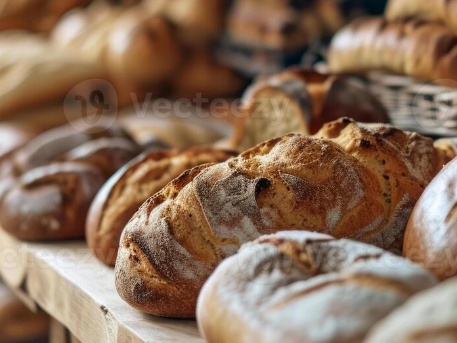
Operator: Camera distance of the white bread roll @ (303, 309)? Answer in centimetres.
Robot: 102.1 centimetres.
